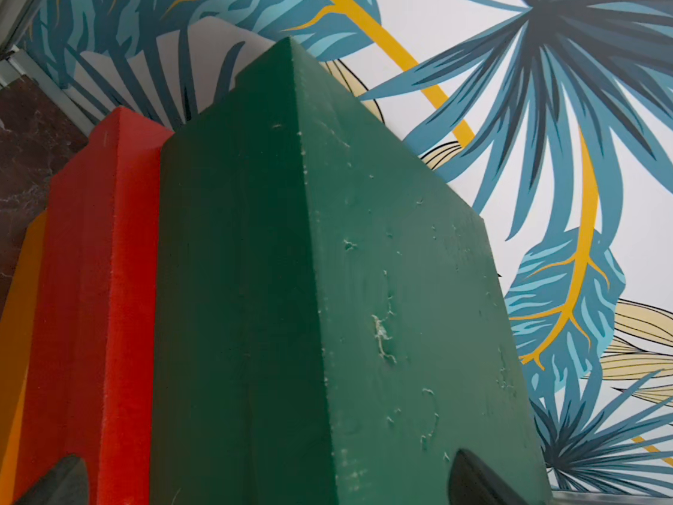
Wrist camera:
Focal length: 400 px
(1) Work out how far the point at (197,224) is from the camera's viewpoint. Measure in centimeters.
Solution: About 21.5 centimeters
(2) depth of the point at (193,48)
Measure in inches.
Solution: About 16.1 inches
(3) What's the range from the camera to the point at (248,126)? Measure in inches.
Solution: About 8.0 inches
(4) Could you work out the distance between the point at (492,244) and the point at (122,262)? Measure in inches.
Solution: About 17.7 inches
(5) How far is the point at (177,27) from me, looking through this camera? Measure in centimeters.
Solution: About 39.5 centimeters
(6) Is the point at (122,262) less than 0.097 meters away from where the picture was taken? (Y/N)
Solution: N
